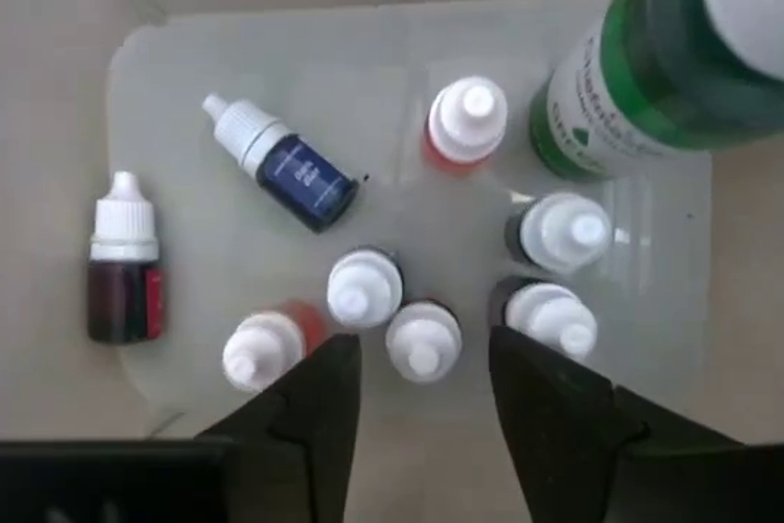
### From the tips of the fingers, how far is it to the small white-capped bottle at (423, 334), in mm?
6 millimeters.

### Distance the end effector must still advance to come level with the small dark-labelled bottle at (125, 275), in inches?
1.0 inches.

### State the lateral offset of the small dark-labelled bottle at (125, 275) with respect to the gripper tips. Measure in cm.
Left by 8.2 centimeters.

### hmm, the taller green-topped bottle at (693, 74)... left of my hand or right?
Right.

